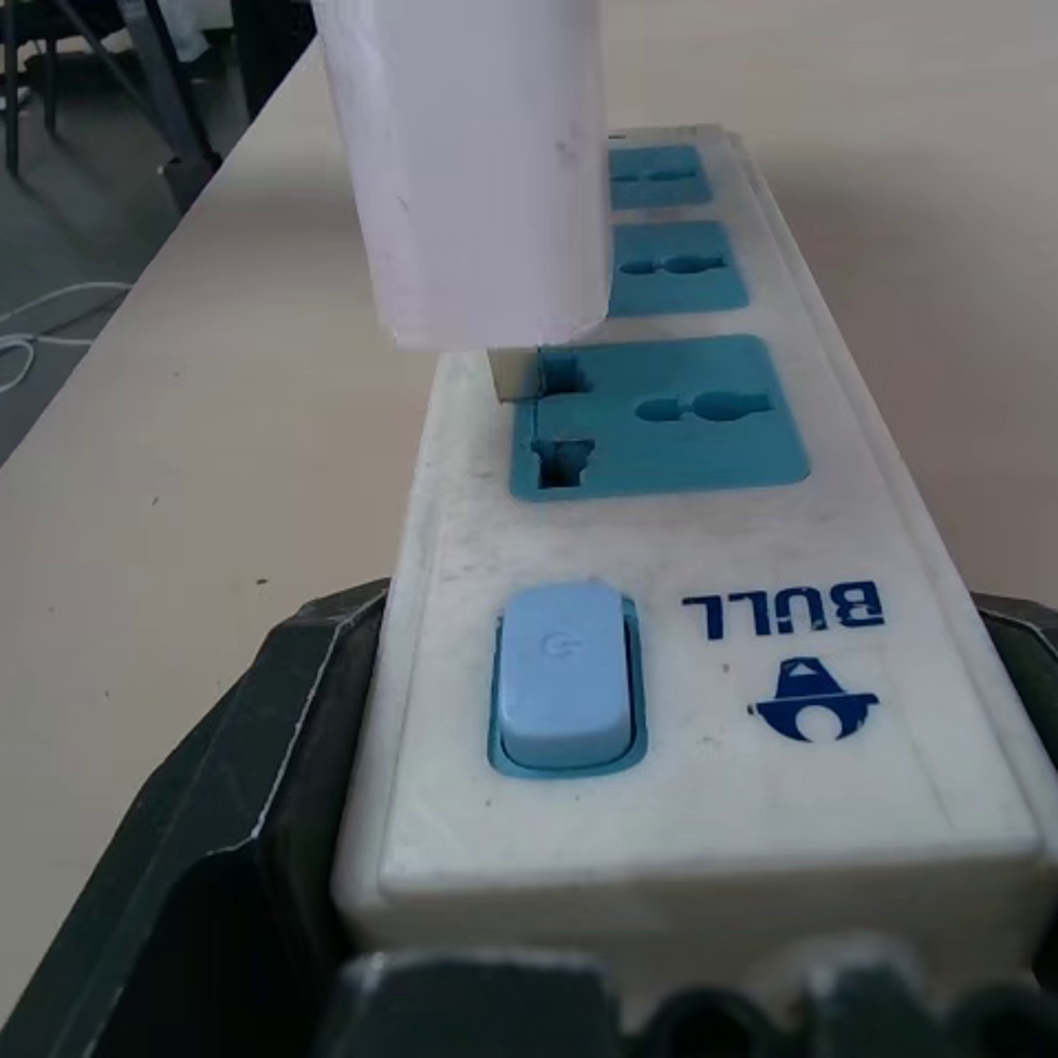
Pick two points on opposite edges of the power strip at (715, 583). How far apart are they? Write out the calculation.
Real size ~ 5.7 cm
Endpoints: (406, 519), (991, 641)
Apparent size = sqrt((991 - 406)**2 + (641 - 519)**2) = 598 px
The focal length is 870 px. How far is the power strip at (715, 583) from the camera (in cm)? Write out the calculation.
Distance = focal length * real size / apparent size = 870 * 5.7 / 598 = 8.3 cm
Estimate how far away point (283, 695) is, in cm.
7.0
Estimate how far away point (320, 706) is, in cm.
6.9
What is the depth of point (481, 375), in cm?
11.0
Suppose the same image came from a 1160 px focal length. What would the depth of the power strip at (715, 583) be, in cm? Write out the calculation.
Distance = focal length * real size / apparent size = 1160 * 5.7 / 598 = 11.1 cm
